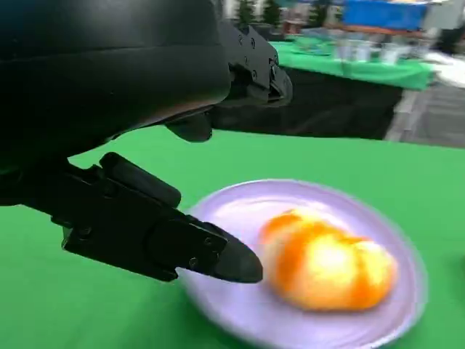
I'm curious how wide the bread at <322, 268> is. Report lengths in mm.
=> about 68 mm
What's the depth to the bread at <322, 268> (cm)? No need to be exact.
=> about 20 cm
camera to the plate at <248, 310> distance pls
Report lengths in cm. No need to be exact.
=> about 20 cm
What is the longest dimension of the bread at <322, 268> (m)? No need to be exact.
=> about 0.10 m
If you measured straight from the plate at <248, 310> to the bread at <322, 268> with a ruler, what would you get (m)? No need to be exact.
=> about 0.06 m
